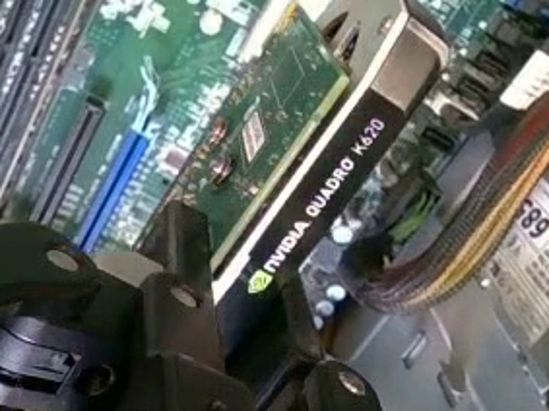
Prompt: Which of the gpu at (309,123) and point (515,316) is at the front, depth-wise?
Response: The gpu at (309,123).

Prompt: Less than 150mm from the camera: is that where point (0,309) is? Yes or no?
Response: Yes.

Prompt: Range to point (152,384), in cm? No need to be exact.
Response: ~9cm.

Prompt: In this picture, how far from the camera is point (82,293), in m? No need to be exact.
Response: ~0.11m.

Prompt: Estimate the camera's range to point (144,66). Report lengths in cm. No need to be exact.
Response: ~30cm.

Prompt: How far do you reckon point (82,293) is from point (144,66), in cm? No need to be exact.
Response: ~21cm.

